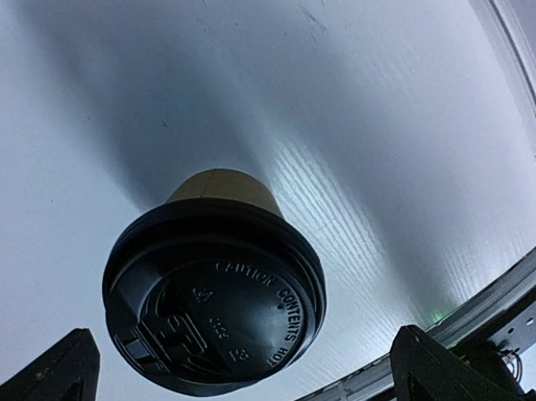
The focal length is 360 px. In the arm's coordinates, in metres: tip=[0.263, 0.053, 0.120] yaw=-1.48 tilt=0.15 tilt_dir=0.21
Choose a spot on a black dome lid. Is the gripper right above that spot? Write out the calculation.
Black dome lid: pixel (214, 297)
Spot straight below the gripper: (245, 305)
Gap right in the image ≈ -0.011 m
Gap up in the image ≈ 0.003 m
Image right, in the arm's axes = (cos(yaw), sin(yaw)) = (cos(-1.48), sin(-1.48)) = (0.091, -0.996)
Image up, in the arm's axes = (-sin(yaw), cos(yaw)) = (0.996, 0.091)
Move = gap right × image right + gap up × image up = -0.011 × (0.091, -0.996) + 0.003 × (0.996, 0.091) = (0.002, 0.011) m
New position = tip + move = (0.263, 0.053) + (0.002, 0.011) = (0.265, 0.064) m
Distance to move = √(0.002² + 0.011²) = 0.011 m
Lined up (within 0.02 m)? 0.011 < 0.02, so yes
